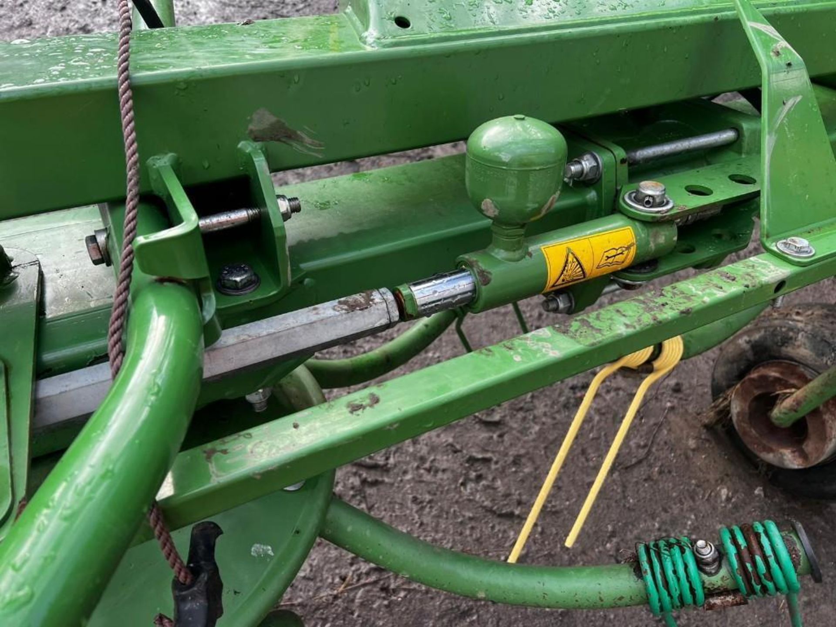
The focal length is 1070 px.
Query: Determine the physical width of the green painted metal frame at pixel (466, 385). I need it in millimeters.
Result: 48 mm
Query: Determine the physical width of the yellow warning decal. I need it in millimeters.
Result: 42 mm
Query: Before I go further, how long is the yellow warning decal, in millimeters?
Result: 94 mm
